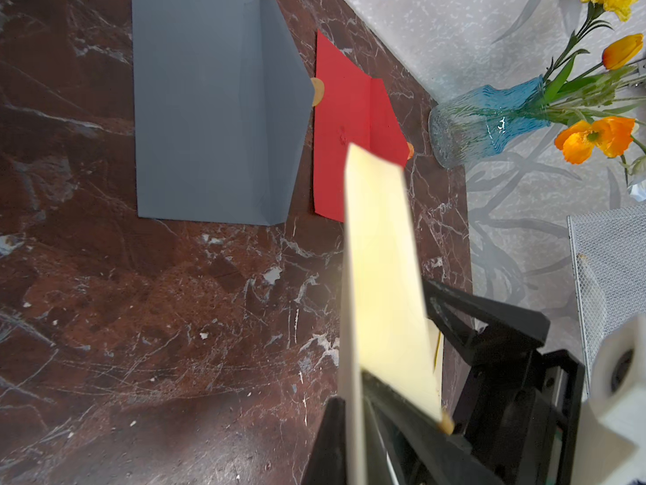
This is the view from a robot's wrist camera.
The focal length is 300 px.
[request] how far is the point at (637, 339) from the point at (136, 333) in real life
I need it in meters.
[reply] Around 0.266 meters, point to point.
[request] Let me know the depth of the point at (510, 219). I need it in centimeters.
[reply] 71.4 centimeters from the camera.
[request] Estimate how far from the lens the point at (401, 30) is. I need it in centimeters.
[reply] It's roughly 51.7 centimeters from the lens.
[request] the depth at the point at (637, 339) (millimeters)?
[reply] Its depth is about 93 millimeters.
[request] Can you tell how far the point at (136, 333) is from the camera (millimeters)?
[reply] Close to 215 millimeters.
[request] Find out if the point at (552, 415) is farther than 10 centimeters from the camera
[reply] Yes.
